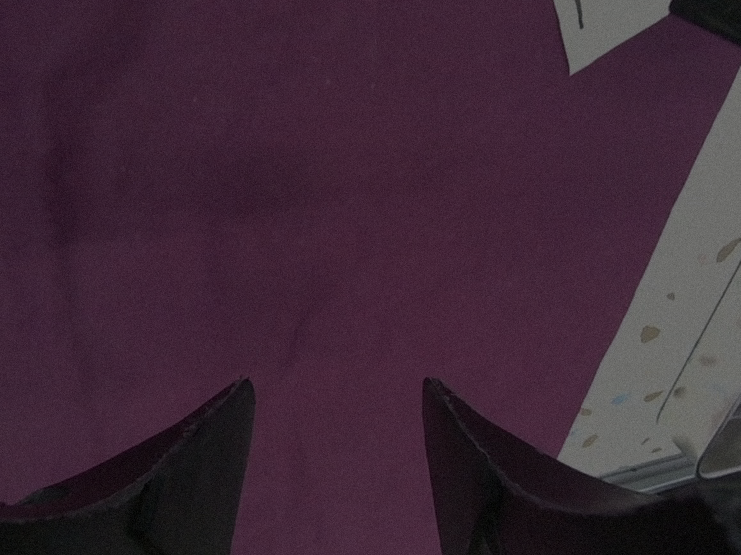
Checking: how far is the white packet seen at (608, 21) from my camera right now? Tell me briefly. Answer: I'd say 204 millimeters.
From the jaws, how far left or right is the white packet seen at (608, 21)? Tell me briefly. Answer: Should be 109 millimeters to the right.
